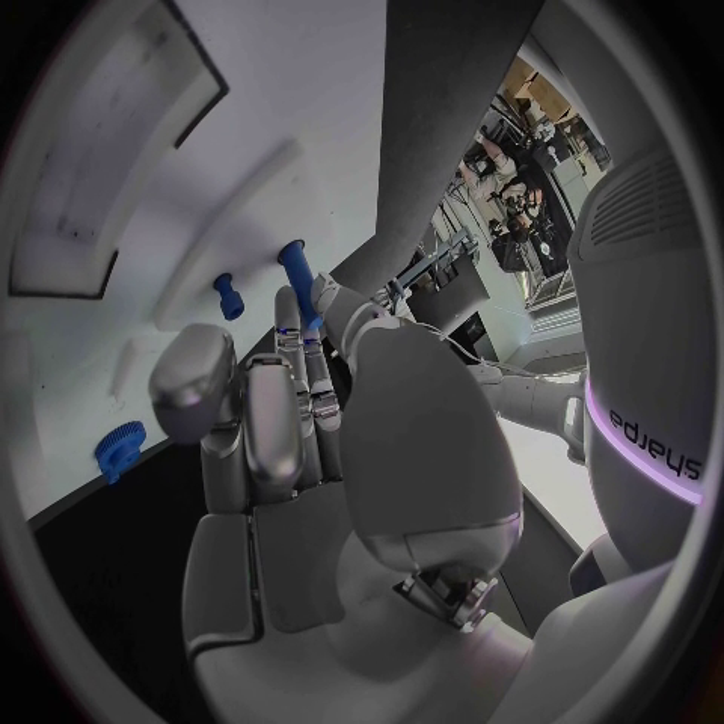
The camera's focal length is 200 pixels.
How far from the camera would you say the blue peg near column 297, row 275 is? (Unit: millimetres) No need to be exact. Use a full sentence.
The camera sees the blue peg near column 297, row 275 at a depth of 124 millimetres.

From where the camera stands, is the spot at pixel column 353, row 148 or the spot at pixel column 518, row 222 closer? Use a full sentence.
Of the spot at pixel column 353, row 148 and the spot at pixel column 518, row 222, nearest the camera position is the spot at pixel column 353, row 148.

The spot at pixel column 282, row 174 from the blue peg near column 297, row 275, distance? (Unit: millimetres) No need to be exact. Use a full sentence.
The blue peg near column 297, row 275 lies at a distance from the spot at pixel column 282, row 174 of about 54 millimetres.

How much distance separates the camera from the spot at pixel column 355, row 276? (Unit: millimetres) No need to be exact. Use a full sentence.
The spot at pixel column 355, row 276 lies at roughly 338 millimetres from the camera.

Range to the spot at pixel column 282, row 174? (Unit: millimetres) No need to be exact. Use a full sentence.
The depth of the spot at pixel column 282, row 174 is 78 millimetres.

Work out how far the spot at pixel column 300, row 275 is from the camera's viewpoint. (Unit: millimetres) No need to be exact. Use a full sentence.
The distance between the camera and the spot at pixel column 300, row 275 comes out to 124 millimetres.

